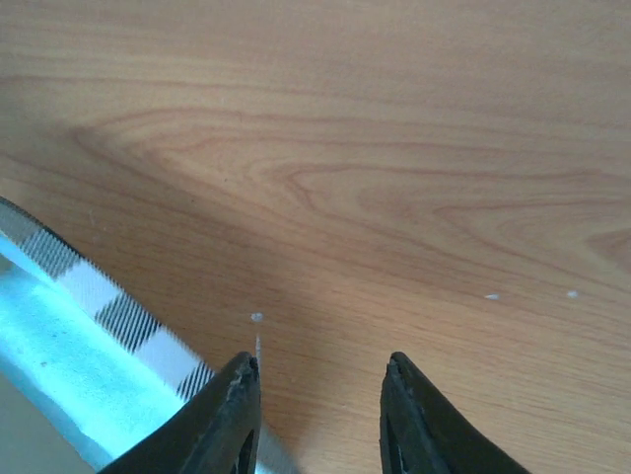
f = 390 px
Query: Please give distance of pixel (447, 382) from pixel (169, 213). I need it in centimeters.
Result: 14 cm
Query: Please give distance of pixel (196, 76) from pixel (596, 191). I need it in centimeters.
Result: 19 cm
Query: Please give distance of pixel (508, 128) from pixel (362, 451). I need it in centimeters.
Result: 16 cm
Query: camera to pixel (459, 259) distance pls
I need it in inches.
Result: 7 in
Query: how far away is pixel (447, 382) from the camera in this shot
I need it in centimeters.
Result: 16 cm
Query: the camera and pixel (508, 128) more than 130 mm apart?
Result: yes
